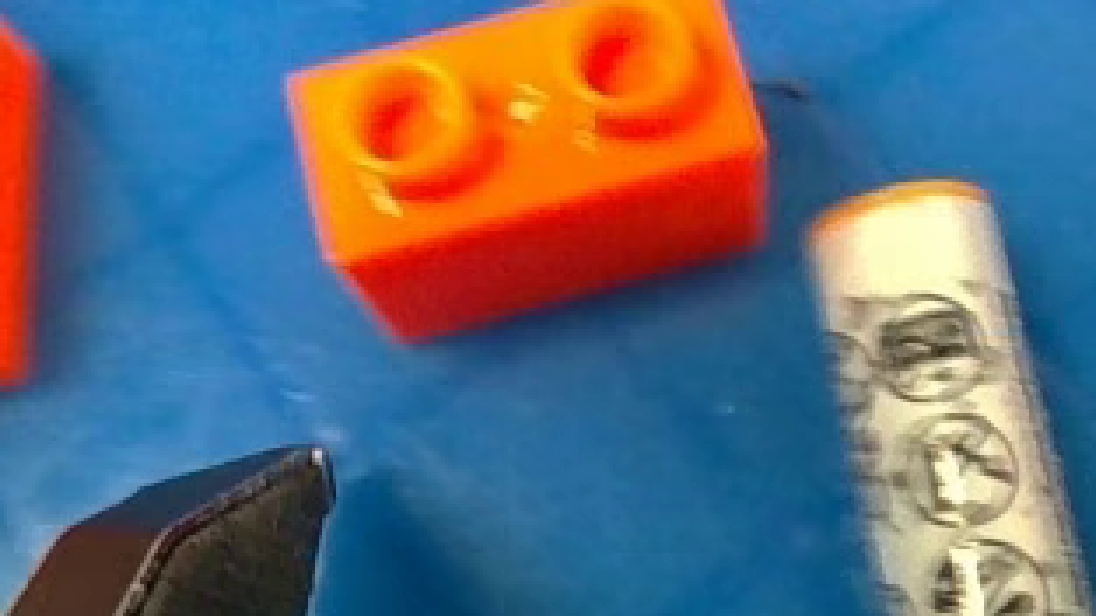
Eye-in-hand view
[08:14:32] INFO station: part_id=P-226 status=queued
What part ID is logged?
The logged part ID is P-226.
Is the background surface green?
No, the background surface is blue.
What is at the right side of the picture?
A whitish cylinder with circular marks
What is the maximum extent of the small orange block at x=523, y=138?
approx. 0.033 metres
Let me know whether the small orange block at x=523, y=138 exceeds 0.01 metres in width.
yep
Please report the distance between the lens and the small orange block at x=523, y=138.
approx. 0.101 metres
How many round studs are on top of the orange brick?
Two studs
